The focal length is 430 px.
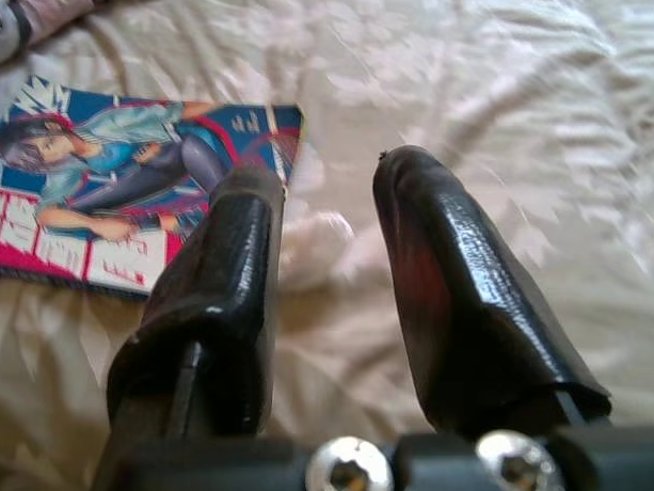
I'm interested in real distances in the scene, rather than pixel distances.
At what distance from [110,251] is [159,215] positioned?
3.5 cm

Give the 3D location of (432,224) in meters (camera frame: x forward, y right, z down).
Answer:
(0.070, 0.017, -0.003)

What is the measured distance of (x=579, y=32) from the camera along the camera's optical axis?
1.311 ft

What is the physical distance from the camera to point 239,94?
13.36 inches

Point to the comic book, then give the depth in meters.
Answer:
(124, 203), 0.266 meters

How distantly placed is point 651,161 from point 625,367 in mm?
172

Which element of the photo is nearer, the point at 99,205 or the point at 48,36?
the point at 99,205

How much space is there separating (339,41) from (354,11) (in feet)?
0.166

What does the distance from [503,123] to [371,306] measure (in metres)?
0.192

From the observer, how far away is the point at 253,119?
0.299 metres

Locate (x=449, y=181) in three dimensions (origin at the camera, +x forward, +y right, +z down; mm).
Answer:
(78, 22, -11)

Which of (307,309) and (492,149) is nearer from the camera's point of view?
(307,309)

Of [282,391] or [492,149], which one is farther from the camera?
[492,149]

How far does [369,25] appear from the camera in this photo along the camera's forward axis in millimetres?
393

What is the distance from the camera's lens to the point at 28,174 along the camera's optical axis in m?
0.275

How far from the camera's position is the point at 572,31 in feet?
1.313

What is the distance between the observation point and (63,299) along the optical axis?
0.243 meters

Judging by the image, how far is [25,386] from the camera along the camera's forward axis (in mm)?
233
